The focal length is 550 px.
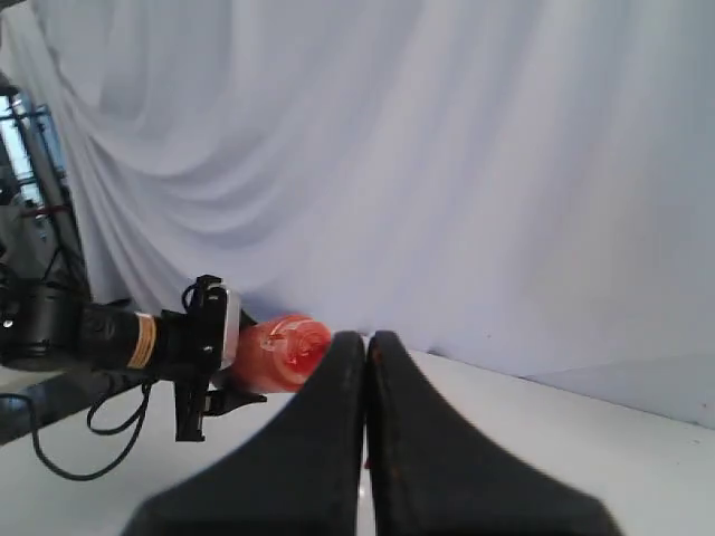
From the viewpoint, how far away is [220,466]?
65 mm

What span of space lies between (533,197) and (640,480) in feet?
1.201

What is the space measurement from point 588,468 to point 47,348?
0.605 meters

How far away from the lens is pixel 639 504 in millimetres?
603

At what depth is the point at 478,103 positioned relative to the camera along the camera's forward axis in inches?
29.95

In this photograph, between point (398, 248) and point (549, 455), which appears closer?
point (549, 455)

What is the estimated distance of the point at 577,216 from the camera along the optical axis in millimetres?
725

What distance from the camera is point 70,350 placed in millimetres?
365

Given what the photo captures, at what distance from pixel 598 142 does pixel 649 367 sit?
311mm

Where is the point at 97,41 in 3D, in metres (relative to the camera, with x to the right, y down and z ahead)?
(-0.538, -0.423, 1.156)

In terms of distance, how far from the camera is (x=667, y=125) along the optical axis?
612 millimetres

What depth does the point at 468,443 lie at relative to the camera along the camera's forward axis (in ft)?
0.239

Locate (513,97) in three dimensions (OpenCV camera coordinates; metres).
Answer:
(0.206, -0.195, 0.729)

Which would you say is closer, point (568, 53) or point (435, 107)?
point (568, 53)

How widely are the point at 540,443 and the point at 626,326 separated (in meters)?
0.193

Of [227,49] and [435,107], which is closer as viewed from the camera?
[435,107]

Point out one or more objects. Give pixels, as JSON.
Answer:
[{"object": "bottle", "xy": [285, 350]}]

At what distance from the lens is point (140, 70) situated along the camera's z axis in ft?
3.641
